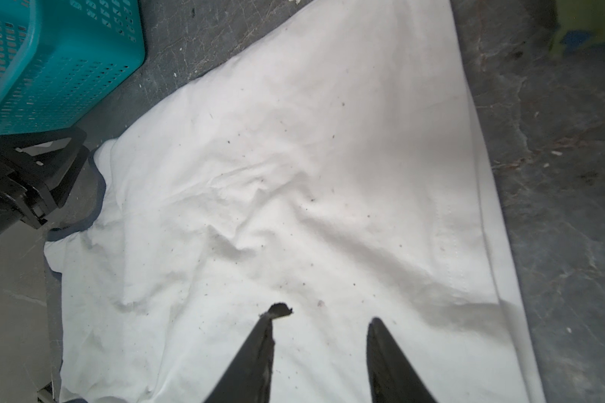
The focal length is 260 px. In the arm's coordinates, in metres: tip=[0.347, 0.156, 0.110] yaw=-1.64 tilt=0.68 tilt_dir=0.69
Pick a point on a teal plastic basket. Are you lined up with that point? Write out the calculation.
Teal plastic basket: at (57, 25)
Where the gripper would land if it went straight down: (385, 261)
Offset right in the image ~ -0.261 m
Offset up in the image ~ 0.179 m
Image right, in the arm's axes = (cos(yaw), sin(yaw)) = (cos(-1.64), sin(-1.64)) = (-0.069, -0.998)
Image up, in the arm's axes = (-sin(yaw), cos(yaw)) = (0.998, -0.069)
Move = offset right * image right + offset up * image up = -0.261 * (-0.069, -0.998) + 0.179 * (0.998, -0.069) = (0.197, 0.248) m
Goal = tip + move = (0.347, 0.156) + (0.197, 0.248) = (0.544, 0.404) m
Distance to move = sqrt(0.197**2 + 0.248**2) = 0.317 m
Lined up (within 0.02 m)? 0.317 >= 0.02, so no
